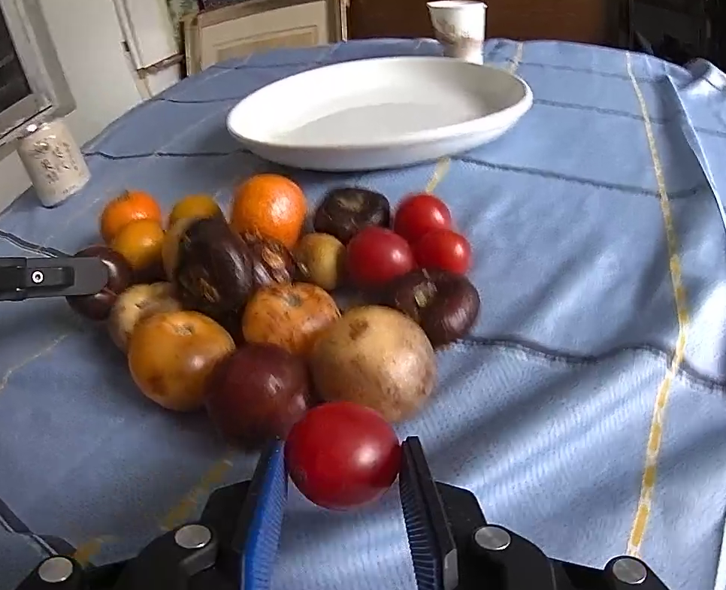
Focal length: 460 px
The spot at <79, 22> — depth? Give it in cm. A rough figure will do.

113 cm

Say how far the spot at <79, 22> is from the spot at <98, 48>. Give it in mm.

129 mm

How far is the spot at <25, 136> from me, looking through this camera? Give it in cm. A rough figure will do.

37 cm

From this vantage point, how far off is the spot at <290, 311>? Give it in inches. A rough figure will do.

7 in

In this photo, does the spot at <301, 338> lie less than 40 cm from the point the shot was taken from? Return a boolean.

true

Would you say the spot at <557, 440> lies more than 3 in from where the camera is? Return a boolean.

true

